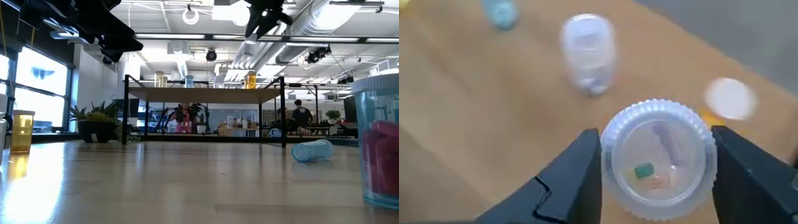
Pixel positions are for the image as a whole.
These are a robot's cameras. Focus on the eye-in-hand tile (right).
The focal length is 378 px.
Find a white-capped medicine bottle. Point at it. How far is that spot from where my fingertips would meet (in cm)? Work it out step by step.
Where the fingertips would meet: at (657, 143), depth ≈ 10.9 cm
White-capped medicine bottle: at (658, 160), depth ≈ 10.2 cm
Forward = object depth - fingertip depth = 10.2 - 10.9 = -0.7 cm
Right of the fingertips ≈ -0.1 cm
Down from the fingertips ≈ 0.3 cm
Straight-line distance = sqrt(forward^2 + right^2 + down^2) = sqrt((-0.7)^2 + (-0.1)^2 + 0.3^2) = 0.8 cm
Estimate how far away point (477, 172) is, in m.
0.261
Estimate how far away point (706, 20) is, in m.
1.456
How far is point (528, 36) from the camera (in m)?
0.308
